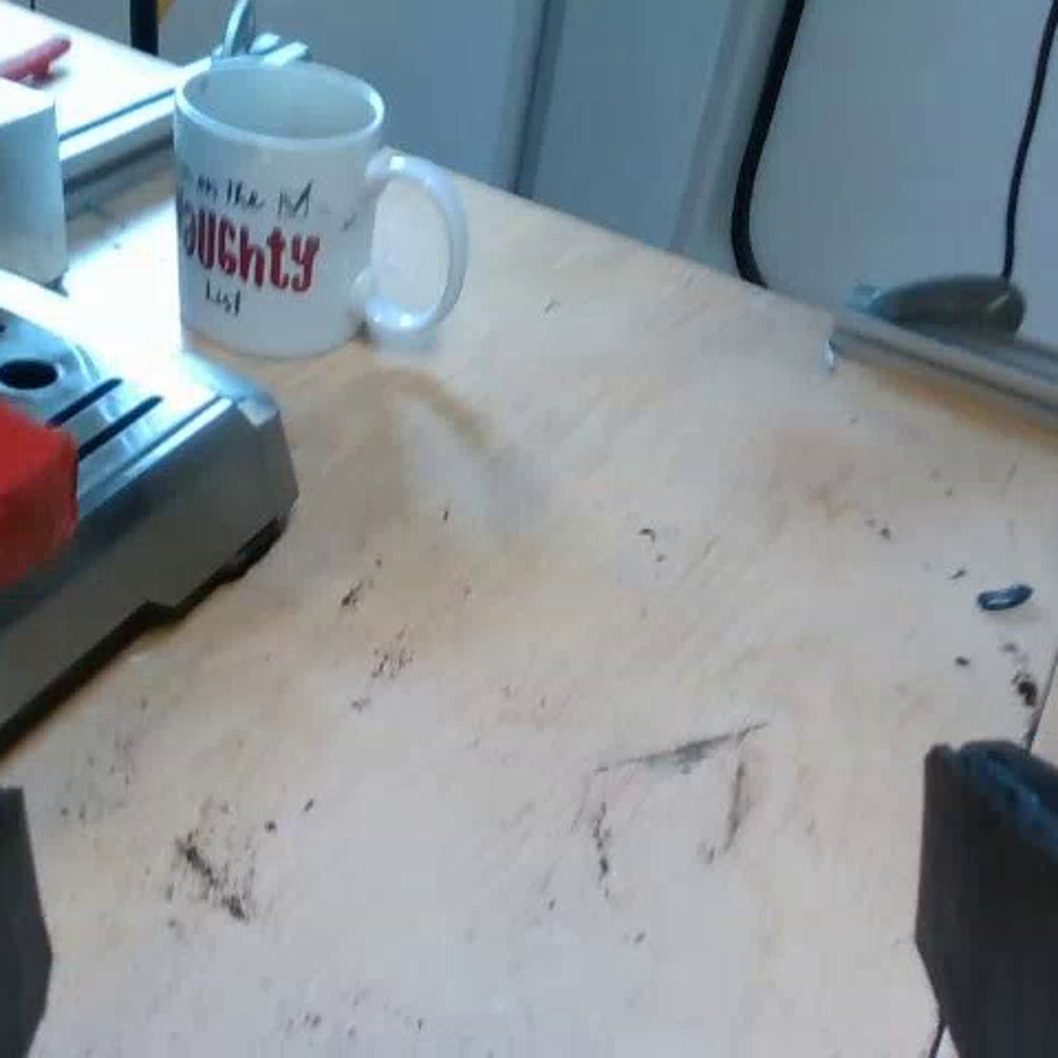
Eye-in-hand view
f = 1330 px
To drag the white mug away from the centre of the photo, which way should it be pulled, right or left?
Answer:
Left
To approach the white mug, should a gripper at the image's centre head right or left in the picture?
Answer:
Left
